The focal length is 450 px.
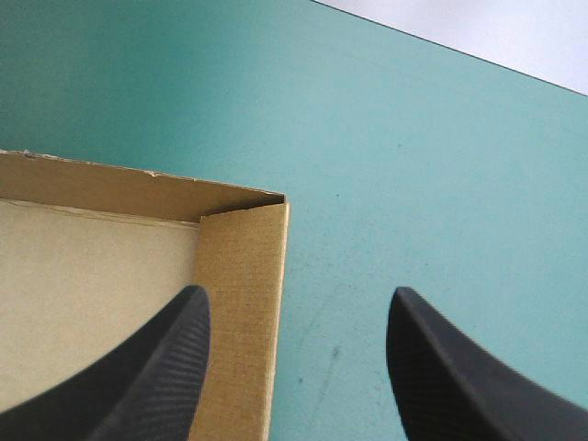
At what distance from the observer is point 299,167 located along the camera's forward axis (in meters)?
0.445

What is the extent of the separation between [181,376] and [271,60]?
16.69 inches

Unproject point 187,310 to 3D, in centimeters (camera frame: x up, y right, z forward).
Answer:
(-2.5, -2.4, 10.2)

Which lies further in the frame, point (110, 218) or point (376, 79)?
point (376, 79)

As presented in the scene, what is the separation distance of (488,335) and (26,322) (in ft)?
1.301

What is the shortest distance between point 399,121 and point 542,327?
0.238 meters

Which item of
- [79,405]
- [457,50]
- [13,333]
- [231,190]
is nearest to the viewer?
[79,405]

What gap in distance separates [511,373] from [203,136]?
15.51 inches

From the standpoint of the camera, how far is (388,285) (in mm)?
419

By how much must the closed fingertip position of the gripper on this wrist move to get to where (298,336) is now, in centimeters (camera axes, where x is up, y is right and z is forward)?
(-8.7, 0.3, 27.4)

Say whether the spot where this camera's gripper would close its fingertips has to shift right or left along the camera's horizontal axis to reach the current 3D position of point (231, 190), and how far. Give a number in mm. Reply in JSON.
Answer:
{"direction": "left", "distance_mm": 45}

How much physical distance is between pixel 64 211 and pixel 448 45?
42.9cm

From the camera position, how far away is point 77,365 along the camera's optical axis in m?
0.367

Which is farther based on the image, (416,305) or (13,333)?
(13,333)

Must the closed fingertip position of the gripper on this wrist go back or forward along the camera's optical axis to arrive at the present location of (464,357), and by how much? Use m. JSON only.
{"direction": "back", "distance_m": 0.038}

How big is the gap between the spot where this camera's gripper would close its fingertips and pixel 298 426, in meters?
0.295

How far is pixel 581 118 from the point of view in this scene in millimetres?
500

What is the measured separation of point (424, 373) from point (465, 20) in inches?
20.43

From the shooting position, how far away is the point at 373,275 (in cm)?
42.0

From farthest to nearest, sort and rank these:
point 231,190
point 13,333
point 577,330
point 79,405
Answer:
point 577,330
point 13,333
point 231,190
point 79,405

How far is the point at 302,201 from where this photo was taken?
435 mm

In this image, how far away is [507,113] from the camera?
19.32 inches

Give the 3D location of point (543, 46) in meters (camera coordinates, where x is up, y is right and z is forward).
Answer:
(0.175, 0.286, 0.524)

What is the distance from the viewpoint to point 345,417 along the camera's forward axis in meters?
0.381

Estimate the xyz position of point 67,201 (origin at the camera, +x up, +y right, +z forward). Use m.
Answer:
(-0.002, -0.190, 0.385)

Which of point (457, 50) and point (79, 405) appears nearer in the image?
point (79, 405)

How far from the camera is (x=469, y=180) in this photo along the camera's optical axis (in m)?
0.461
